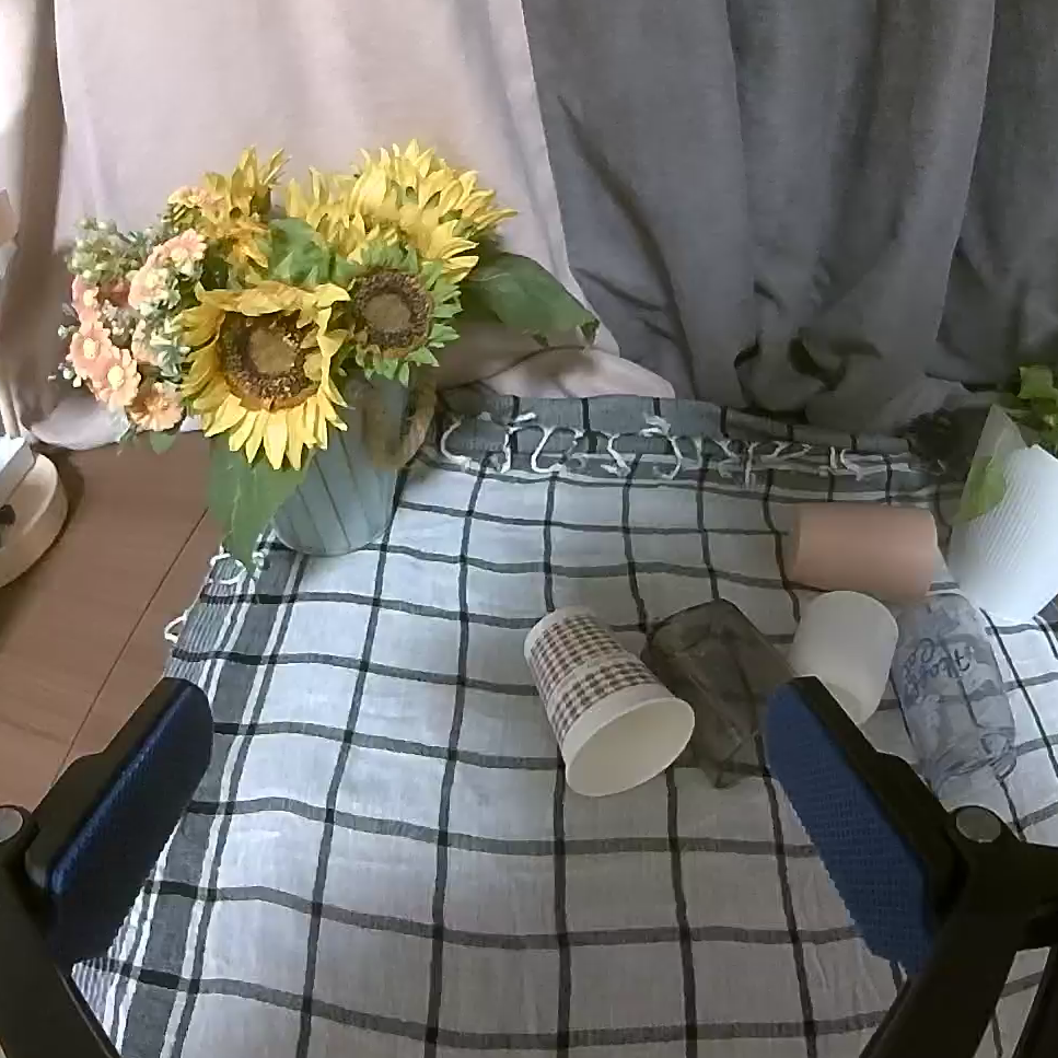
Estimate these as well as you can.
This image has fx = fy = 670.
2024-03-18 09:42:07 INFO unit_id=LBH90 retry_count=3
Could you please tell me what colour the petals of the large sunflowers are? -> Yellow
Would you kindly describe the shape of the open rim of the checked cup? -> The open rim of the checked cup is round.
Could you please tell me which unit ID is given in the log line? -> The unit ID in the log line is LBH90.
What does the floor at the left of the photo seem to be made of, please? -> Wood or wood-look boards
narrower than 4 centimetres, the plaid paper cup seen at (601,695)? -> No
